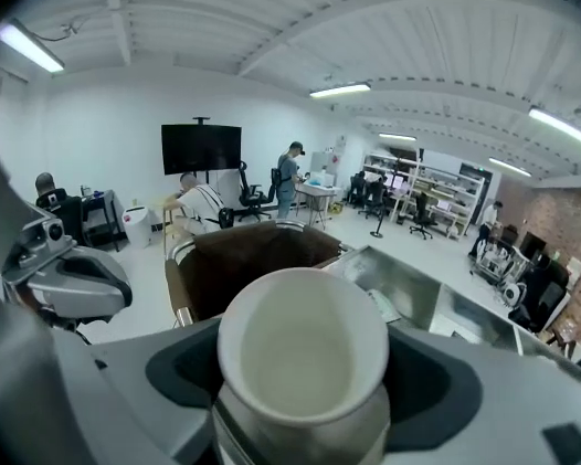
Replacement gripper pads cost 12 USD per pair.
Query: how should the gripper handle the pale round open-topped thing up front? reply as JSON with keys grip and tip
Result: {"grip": "gentle, on the sides", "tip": "keep it upright and don't squeeze hard"}
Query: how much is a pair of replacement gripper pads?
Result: A pair of replacement gripper pads costs 12 USD.
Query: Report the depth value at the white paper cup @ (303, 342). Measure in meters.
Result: I'd estimate 0.09 metres.
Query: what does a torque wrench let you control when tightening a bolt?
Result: The tightening torque applied
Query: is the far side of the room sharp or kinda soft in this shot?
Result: It's kinda soft, with little fine detail on the far side.
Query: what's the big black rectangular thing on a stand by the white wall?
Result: A TV or monitor screen
